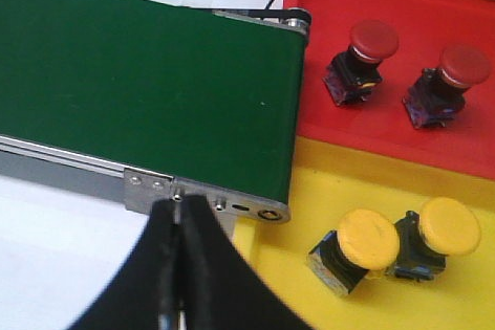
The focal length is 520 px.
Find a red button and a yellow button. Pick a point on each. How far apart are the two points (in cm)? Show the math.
Red button: pixel (374, 39), depth ≈ 40.7 cm
Yellow button: pixel (368, 238), depth ≈ 31.9 cm
Offset in the image plane ≈ 13.8 cm
Depth offset = 40.7 - 31.9 = 8.8 cm
Distance = sqrt(offset in the image plane^2 + depth offset^2) = sqrt(13.8^2 + 8.8^2) = 16.4 cm
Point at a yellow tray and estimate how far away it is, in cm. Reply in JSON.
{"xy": [456, 316], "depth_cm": 37.0}
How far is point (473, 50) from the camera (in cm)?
40.6
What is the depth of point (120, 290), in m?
0.077
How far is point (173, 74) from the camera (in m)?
0.387
